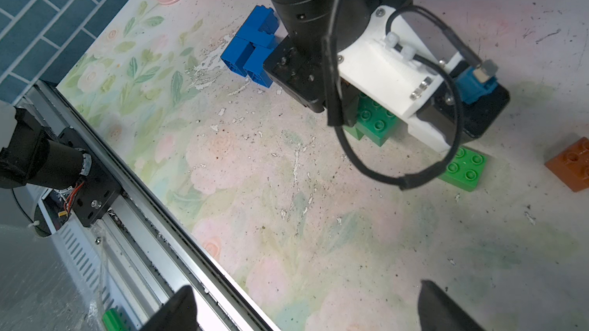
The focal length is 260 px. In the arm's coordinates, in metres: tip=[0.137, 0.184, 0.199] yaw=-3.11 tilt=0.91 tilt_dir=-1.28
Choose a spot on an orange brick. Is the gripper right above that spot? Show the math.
Orange brick: at (583, 163)
Spot straight below the gripper: (360, 275)
Gap right in the picture ≈ 0.195 m
Gap up in the picture ≈ 0.085 m
Picture right, in the arm's axes = (cos(yaw), sin(yaw)) = (cos(-3.11), sin(-3.11)) = (-1.000, -0.032)
Picture up, in the arm's axes = (-sin(yaw), cos(yaw)) = (0.032, -1.000)
Move = gap right · picture right + gap up · picture up = 0.195 · (-1.000, -0.032) + 0.085 · (0.032, -1.000) = (-0.192, -0.091) m
Target = tip + move = (0.137, 0.184) + (-0.192, -0.091) = (-0.055, 0.093) m
Distance to move = √((-0.192)² + (-0.091)²) = 0.212 m
Lined up (within 0.02 m)? 0.212 ≥ 0.02, so no
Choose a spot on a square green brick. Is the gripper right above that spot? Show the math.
Square green brick: at (464, 170)
Spot straight below the gripper: (360, 275)
Gap right in the picture ≈ 0.106 m
Gap up in the picture ≈ 0.088 m
Picture right, in the arm's axes = (cos(yaw), sin(yaw)) = (cos(-3.11), sin(-3.11)) = (-1.000, -0.032)
Picture up, in the arm's axes = (-sin(yaw), cos(yaw)) = (0.032, -1.000)
Move = gap right · picture right + gap up · picture up = 0.106 · (-1.000, -0.032) + 0.088 · (0.032, -1.000) = (-0.103, -0.091) m
Target = tip + move = (0.137, 0.184) + (-0.103, -0.091) = (0.034, 0.093) m
Distance to move = √((-0.103)² + (-0.091)²) = 0.137 m
Lined up (within 0.02 m)? 0.137 ≥ 0.02, so no
